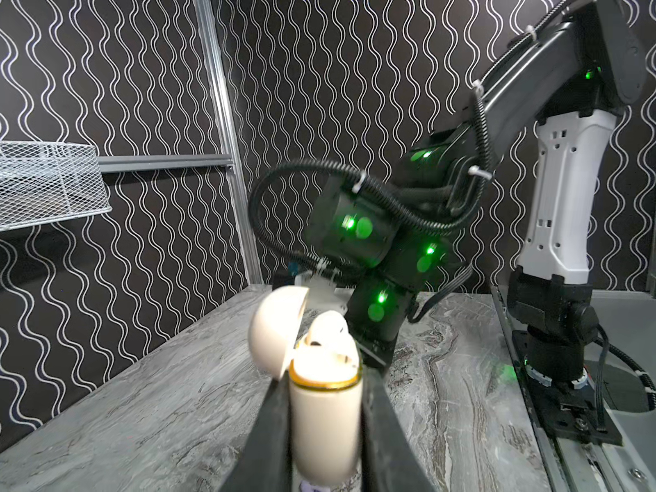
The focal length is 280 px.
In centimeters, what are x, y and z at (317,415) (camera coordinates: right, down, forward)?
(-0.3, 4.1, 7.5)

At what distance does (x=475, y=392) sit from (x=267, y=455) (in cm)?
43.3

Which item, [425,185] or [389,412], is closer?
[389,412]

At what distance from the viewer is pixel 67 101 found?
52.8cm

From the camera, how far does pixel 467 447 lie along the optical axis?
0.334m

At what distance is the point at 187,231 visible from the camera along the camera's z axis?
2.527 feet

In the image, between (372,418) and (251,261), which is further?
(251,261)

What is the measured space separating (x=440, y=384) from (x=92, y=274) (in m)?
0.682

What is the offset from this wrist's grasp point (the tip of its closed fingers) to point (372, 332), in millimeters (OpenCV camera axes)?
(41, 28, 161)

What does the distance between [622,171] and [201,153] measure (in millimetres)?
996

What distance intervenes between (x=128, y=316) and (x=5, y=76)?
461mm

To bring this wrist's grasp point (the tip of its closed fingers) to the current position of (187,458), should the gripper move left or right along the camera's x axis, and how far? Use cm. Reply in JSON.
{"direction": "left", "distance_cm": 18.3}

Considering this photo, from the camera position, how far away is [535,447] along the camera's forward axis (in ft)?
1.062

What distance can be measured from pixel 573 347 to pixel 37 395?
32.89 inches

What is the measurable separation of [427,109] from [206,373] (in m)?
0.700

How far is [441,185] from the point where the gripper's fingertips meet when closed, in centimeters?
19.9

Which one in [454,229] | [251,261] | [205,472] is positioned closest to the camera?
[454,229]

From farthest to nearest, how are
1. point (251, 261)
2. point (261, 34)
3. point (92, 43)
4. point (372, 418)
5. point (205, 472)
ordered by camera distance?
point (251, 261) > point (261, 34) > point (92, 43) > point (205, 472) > point (372, 418)

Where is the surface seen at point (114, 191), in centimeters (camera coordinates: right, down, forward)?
(-47.2, -11.5, 60.7)

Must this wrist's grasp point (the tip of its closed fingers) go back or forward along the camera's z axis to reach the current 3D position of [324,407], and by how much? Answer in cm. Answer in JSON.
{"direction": "back", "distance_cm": 2.2}

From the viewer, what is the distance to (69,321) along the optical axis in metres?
0.539

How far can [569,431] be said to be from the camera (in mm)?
323

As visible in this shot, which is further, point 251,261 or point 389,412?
point 251,261

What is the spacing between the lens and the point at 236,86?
0.826m

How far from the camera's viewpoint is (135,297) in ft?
2.115

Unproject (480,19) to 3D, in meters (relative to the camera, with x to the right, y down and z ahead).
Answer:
(0.313, -0.432, 0.534)

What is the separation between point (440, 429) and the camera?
1.181 ft
